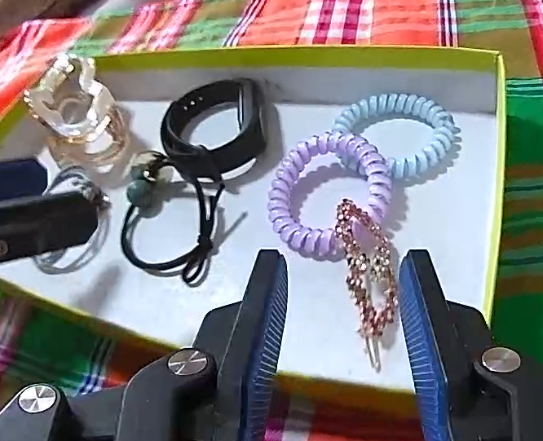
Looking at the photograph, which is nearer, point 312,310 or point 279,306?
point 279,306

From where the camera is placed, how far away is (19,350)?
207 mm

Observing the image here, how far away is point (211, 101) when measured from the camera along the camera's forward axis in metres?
0.270

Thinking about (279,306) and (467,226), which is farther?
(467,226)

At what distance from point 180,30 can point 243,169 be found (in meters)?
0.161

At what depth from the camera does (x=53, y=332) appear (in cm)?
20.9

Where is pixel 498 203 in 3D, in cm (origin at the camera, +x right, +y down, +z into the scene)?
(7.1, -0.4, 14.8)

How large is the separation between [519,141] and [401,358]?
113 mm

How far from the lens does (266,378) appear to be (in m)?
0.092

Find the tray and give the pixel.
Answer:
[494,165]

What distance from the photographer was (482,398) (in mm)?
75

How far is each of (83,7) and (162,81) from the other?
332 millimetres

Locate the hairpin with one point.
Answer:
(369,271)

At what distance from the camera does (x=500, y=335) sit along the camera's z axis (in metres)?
0.157

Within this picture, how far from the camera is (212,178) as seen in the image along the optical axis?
0.233 meters

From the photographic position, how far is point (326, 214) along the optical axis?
0.207m

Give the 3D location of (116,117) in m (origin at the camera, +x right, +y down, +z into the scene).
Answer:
(-0.085, -0.053, 0.260)

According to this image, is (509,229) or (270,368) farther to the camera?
(509,229)

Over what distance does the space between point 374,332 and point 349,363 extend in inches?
0.54
